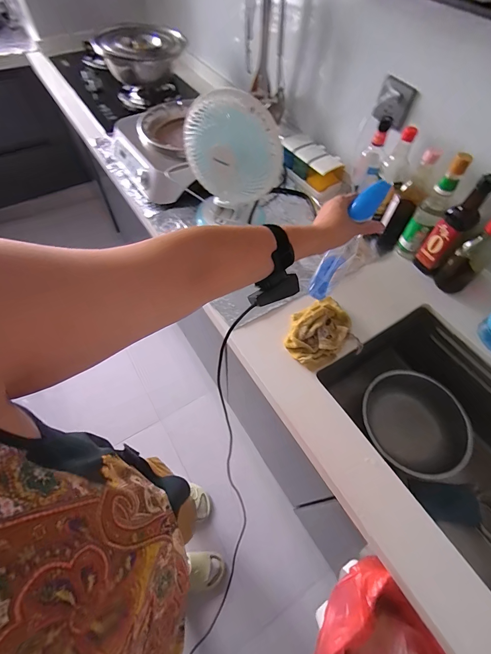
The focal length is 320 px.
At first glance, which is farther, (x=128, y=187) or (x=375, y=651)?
(x=128, y=187)

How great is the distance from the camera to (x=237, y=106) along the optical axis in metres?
0.605

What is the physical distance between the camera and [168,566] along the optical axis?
10.49 inches

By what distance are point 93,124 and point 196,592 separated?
5.604 ft

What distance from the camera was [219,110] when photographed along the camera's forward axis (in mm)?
618

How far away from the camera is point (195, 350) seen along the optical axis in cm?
146.7

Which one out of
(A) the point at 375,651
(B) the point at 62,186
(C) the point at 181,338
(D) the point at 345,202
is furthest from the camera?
(B) the point at 62,186

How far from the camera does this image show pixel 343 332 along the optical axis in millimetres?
682

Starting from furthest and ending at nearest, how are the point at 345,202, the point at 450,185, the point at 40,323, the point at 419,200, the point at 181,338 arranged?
1. the point at 181,338
2. the point at 419,200
3. the point at 450,185
4. the point at 345,202
5. the point at 40,323

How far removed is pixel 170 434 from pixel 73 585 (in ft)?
4.381

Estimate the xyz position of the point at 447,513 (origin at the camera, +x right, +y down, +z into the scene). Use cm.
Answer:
(47.3, 43.6, 74.2)

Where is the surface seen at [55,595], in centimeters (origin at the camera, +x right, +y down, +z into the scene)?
(-9.1, 12.9, 15.2)

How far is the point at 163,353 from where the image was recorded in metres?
1.466

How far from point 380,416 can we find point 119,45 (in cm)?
142.9

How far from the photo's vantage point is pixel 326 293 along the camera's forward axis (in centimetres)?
64.2

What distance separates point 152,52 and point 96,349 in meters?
1.323

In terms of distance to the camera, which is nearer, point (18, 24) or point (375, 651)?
point (375, 651)

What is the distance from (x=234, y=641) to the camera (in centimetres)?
106.2

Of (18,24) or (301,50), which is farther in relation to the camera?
(18,24)

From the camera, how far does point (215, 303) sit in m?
0.751

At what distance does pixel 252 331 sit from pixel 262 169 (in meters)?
0.370

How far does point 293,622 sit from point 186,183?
143.8 cm

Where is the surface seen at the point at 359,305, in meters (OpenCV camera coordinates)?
(0.332, -0.063, 0.923)
